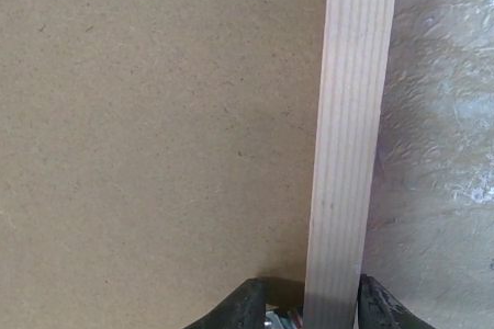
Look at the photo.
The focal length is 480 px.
Prompt: lateral delta fingertips to the small clip near column 282, row 320
Response: left: 0.9 centimetres

